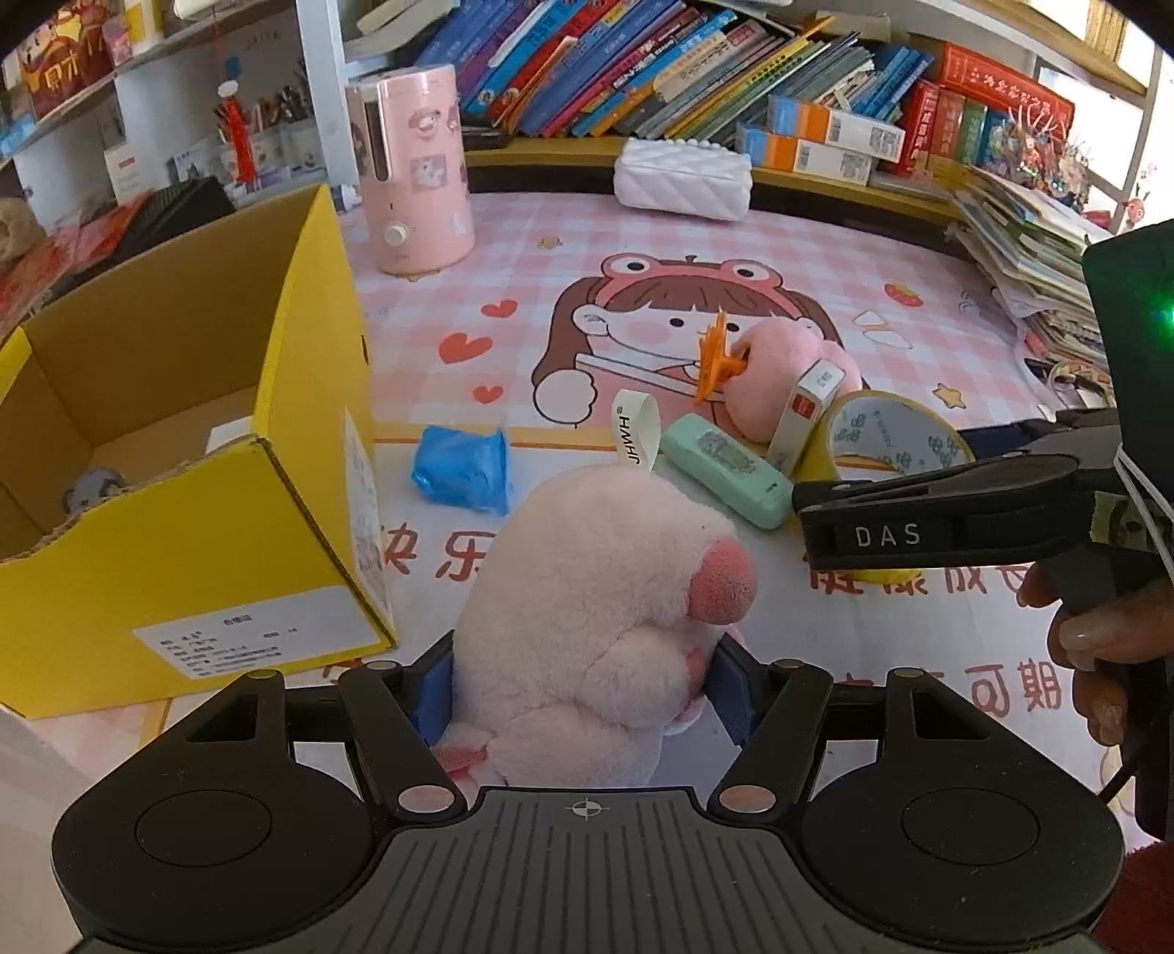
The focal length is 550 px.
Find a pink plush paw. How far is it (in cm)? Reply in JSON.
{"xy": [723, 588], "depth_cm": 10.9}
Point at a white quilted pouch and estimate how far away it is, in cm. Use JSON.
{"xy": [682, 177], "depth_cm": 40.5}
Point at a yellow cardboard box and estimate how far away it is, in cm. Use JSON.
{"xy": [234, 558], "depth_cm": 13.1}
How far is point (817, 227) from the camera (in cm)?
45.9
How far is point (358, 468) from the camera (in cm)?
21.0
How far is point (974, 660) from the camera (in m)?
0.190
